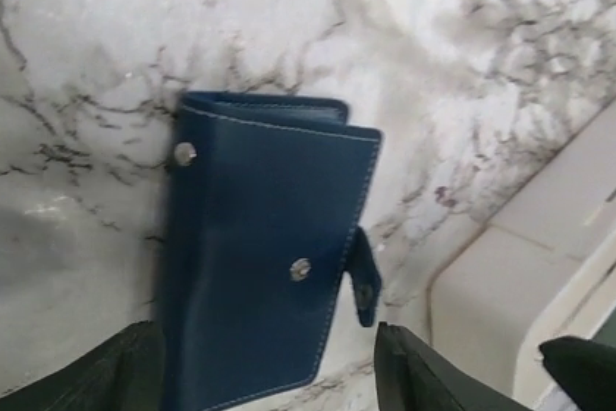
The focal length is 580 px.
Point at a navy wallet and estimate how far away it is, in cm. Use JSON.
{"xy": [270, 172], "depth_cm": 17.5}
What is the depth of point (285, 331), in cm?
21.2
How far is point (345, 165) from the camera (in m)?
0.20
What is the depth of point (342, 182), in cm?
20.0
